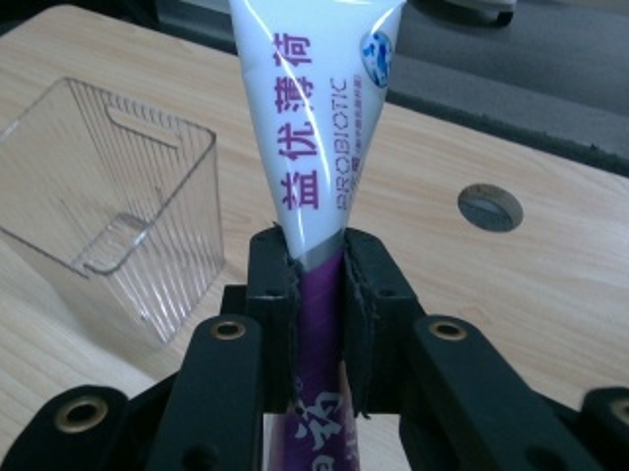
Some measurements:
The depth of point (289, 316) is 7.7cm.
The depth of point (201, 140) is 22.0cm.
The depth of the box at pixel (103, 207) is 29.8cm.
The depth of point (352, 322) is 8.6cm.
